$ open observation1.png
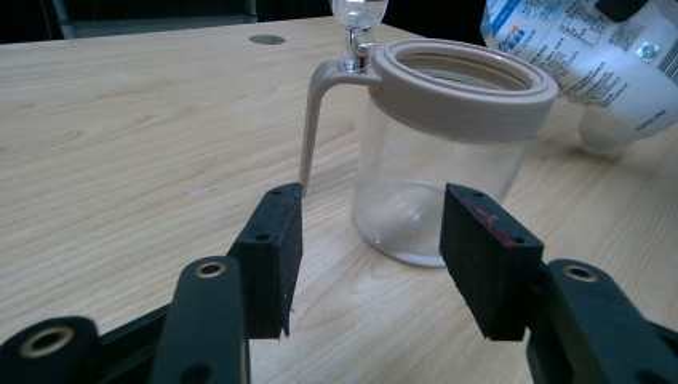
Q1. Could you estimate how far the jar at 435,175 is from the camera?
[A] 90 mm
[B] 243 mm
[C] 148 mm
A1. C

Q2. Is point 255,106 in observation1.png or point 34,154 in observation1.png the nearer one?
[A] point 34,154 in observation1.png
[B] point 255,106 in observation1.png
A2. A

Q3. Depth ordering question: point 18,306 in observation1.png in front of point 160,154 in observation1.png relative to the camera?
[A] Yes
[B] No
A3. A

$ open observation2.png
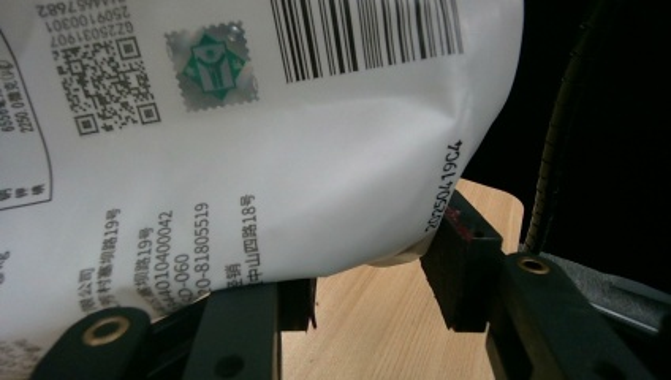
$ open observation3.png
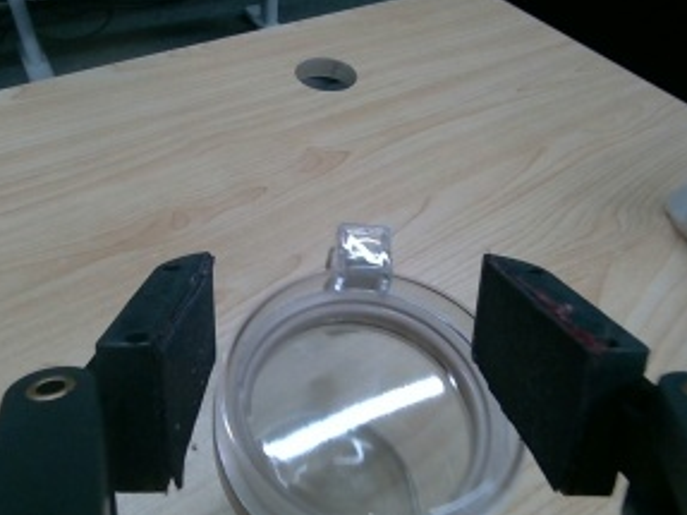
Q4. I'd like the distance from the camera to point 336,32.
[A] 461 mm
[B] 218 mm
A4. A

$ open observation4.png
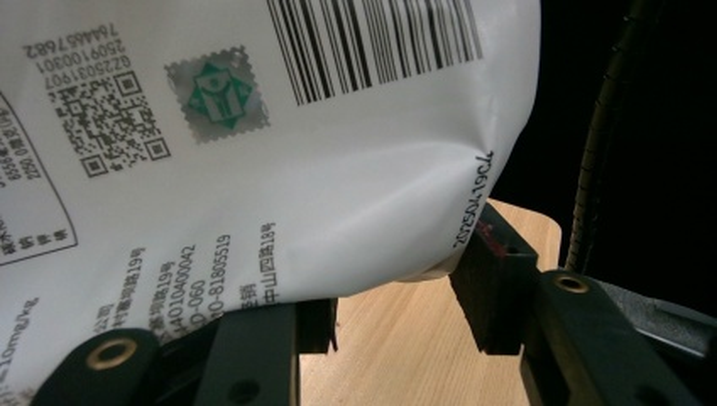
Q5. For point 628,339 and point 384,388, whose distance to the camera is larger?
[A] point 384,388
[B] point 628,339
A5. A

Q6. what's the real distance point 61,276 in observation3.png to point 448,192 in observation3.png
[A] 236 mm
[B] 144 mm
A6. A

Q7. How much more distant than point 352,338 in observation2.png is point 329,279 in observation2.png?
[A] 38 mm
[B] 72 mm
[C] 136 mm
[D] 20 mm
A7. A

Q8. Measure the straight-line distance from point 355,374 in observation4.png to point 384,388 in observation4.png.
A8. 17 mm

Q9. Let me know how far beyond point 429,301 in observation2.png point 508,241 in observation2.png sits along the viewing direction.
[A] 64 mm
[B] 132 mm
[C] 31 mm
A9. A

